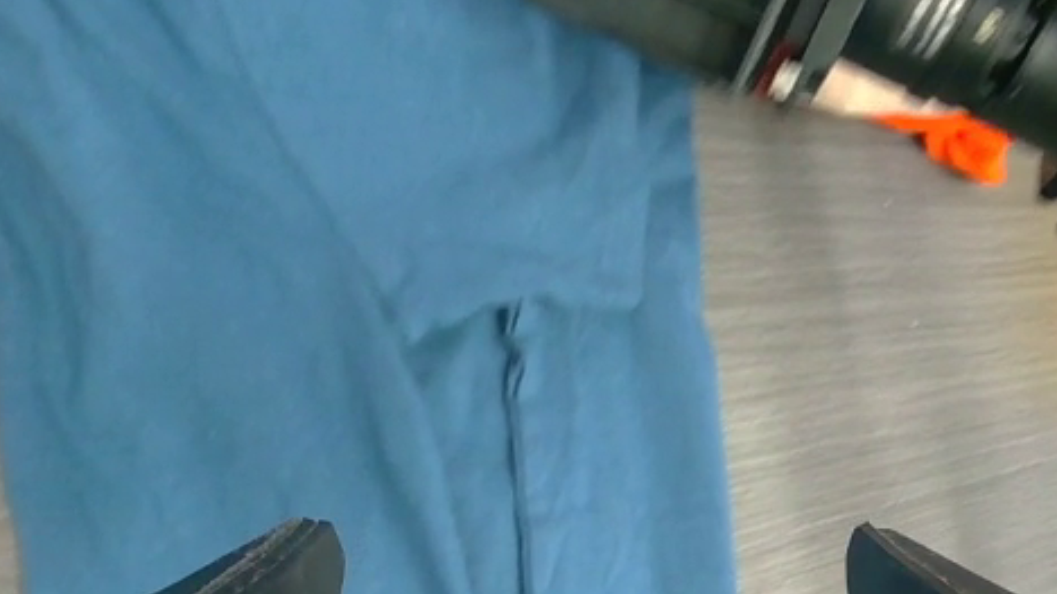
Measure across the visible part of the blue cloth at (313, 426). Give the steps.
True size: about 24.6 cm
Endpoints: (3, 457), (715, 387)
Size in pixels = sqrt((715 - 3)^2 + (457 - 387)^2) = 715 px
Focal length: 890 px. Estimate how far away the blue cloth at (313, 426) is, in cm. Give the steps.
Depth = focal length * true size / size in pixels = 890 * 24.6 / 715 = 30.6 cm
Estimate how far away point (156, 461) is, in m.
0.261
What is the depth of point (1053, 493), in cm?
51.4
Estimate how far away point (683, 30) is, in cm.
27.7
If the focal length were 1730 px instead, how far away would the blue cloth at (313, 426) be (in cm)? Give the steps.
Depth = focal length * true size / size in pixels = 1730 * 24.6 / 715 = 59.5 cm
